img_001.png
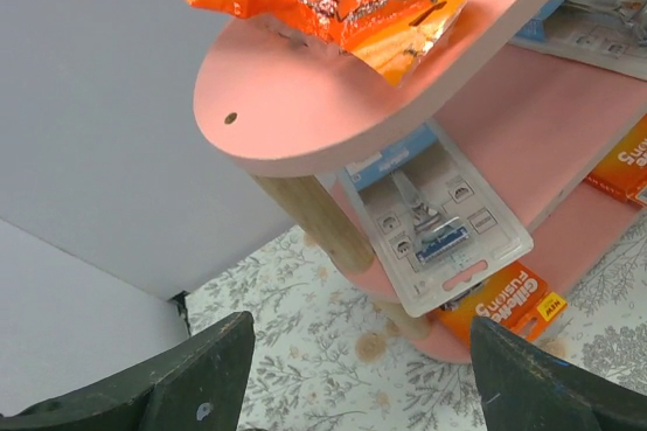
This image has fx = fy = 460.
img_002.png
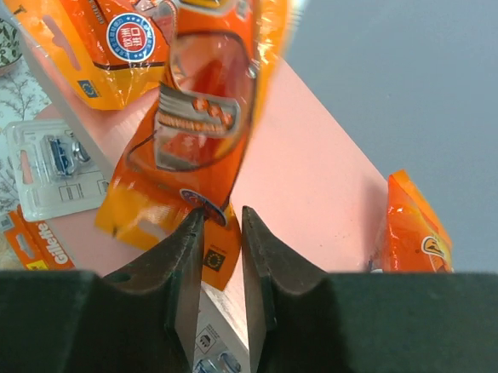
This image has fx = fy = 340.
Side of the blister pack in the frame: left.
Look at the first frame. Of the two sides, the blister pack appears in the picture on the right.
